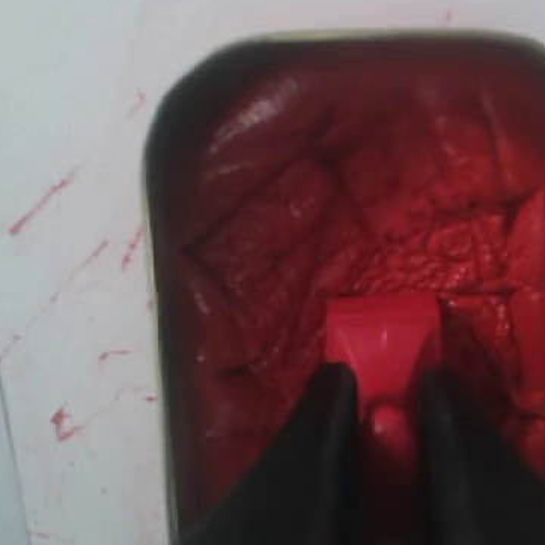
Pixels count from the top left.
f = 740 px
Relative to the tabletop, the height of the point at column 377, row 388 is 0.035 m.
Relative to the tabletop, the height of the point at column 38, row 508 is 0.000 m.
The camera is 0.146 m above the tabletop.
